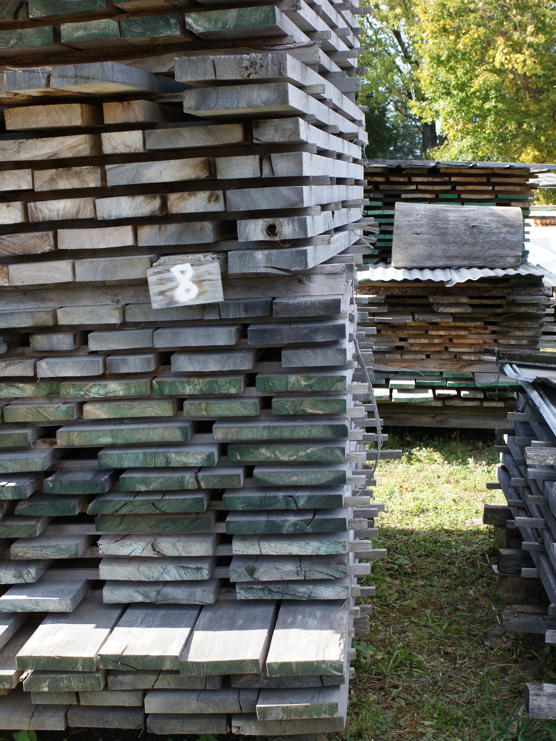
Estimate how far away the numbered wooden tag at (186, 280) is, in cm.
307.8
